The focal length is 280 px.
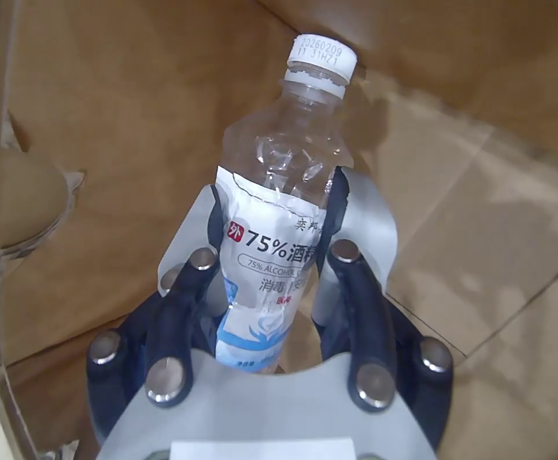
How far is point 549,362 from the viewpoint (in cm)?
13.1

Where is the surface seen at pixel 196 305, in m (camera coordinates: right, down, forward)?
(-0.023, 0.021, 0.079)

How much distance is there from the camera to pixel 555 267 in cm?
12.1

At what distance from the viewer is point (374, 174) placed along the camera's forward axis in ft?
0.52

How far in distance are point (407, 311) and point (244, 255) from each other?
109 mm

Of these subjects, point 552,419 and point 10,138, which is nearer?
point 10,138

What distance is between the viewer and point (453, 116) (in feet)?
0.42

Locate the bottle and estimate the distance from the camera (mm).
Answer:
(287,158), 106 mm

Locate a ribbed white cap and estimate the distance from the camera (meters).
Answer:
(320, 58), 0.111 meters

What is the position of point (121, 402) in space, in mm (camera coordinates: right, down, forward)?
(-36, 40, 67)

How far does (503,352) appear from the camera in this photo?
0.14 meters

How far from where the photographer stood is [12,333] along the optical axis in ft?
0.46

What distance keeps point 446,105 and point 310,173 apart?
3.33 inches

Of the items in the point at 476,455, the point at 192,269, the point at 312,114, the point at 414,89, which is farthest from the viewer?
the point at 476,455

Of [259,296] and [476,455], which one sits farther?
[476,455]

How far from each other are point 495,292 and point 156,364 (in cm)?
15.4

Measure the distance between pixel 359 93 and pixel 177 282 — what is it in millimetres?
140

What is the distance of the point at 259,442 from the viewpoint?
0.186 feet

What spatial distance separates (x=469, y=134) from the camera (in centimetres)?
12.7
